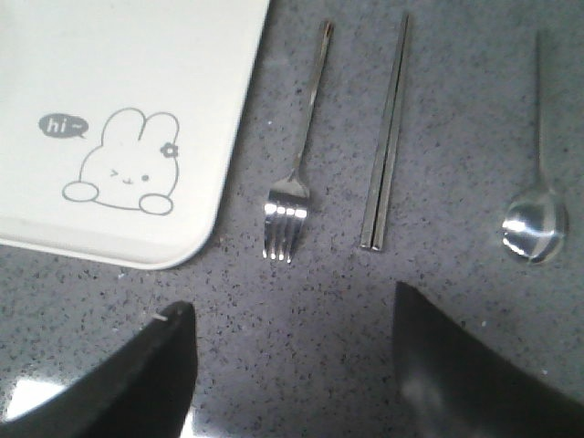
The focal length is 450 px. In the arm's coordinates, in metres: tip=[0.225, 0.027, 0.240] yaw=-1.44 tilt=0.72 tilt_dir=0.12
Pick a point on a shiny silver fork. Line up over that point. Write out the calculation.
Shiny silver fork: at (286, 204)
Spot straight below the gripper: (299, 355)
Error right in the image ~ -0.006 m
Error up in the image ~ 0.087 m
Image right, in the arm's axes = (cos(yaw), sin(yaw)) = (cos(-1.44), sin(-1.44)) = (0.130, -0.991)
Image up, in the arm's axes = (-sin(yaw), cos(yaw)) = (0.991, 0.130)
Move = error right * image right + error up * image up = -0.006 * (0.130, -0.991) + 0.087 * (0.991, 0.130) = (0.085, 0.017) m
Target = tip + move = (0.225, 0.027) + (0.085, 0.017) = (0.310, 0.044) m
Length of the move = sqrt(0.085**2 + 0.017**2) = 0.087 m
Lined up before the move (within 0.02 m)? 0.087 >= 0.02, so no
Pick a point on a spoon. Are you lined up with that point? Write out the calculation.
Spoon: at (536, 218)
Spot straight below the gripper: (299, 355)
Error right in the image ~ 0.145 m
Error up in the image ~ 0.078 m
Image right, in the arm's axes = (cos(yaw), sin(yaw)) = (cos(-1.44), sin(-1.44)) = (0.130, -0.991)
Image up, in the arm's axes = (-sin(yaw), cos(yaw)) = (0.991, 0.130)
Move = error right * image right + error up * image up = 0.145 * (0.130, -0.991) + 0.078 * (0.991, 0.130) = (0.096, -0.134) m
Target = tip + move = (0.225, 0.027) + (0.096, -0.134) = (0.321, -0.107) m
Length of the move = sqrt(0.096**2 + (-0.134)**2) = 0.165 m
Lined up (within 0.02 m)? 0.165 >= 0.02, so no
